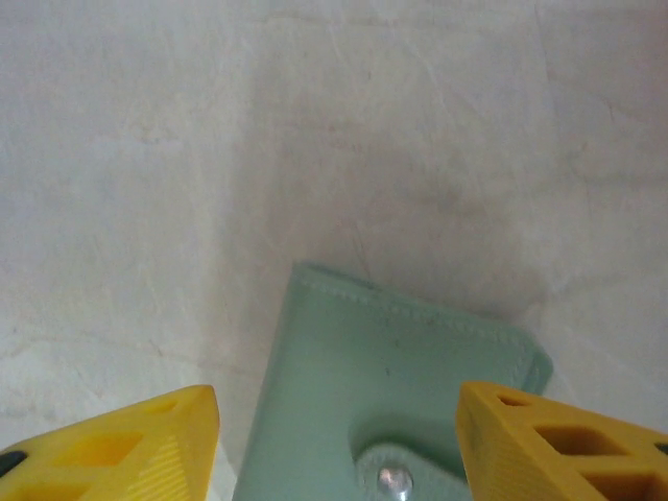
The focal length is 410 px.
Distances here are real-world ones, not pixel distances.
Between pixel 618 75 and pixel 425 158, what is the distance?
0.052 metres

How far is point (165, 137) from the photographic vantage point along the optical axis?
144mm

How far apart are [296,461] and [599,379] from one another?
9.4 cm

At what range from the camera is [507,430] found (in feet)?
0.222

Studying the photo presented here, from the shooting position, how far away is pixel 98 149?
15.3 centimetres

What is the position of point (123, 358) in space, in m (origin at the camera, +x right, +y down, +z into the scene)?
(-0.083, 0.043, 0.164)

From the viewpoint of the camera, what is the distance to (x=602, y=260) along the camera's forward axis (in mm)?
112

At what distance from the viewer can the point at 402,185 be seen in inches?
4.87

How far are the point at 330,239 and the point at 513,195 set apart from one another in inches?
2.19

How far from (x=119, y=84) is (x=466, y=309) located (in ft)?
0.467

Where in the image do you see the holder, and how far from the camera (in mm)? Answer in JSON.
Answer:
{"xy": [355, 408], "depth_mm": 118}

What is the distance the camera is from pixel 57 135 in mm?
157

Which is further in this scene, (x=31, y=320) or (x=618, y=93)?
(x=31, y=320)

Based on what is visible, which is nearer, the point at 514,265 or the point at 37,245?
the point at 514,265

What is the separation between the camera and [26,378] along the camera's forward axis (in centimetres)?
18.2

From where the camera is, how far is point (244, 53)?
0.132 metres

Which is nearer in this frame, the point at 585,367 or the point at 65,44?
the point at 585,367

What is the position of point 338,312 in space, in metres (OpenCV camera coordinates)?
(0.003, 0.018, 0.121)
